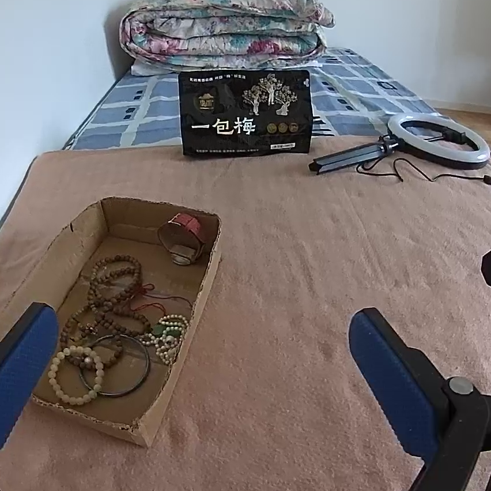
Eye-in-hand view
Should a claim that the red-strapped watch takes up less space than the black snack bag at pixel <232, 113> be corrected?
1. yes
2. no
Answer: 2. no
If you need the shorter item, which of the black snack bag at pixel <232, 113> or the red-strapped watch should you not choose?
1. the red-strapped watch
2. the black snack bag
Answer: 2. the black snack bag
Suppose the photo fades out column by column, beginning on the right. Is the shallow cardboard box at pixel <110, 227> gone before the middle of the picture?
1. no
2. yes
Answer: 1. no
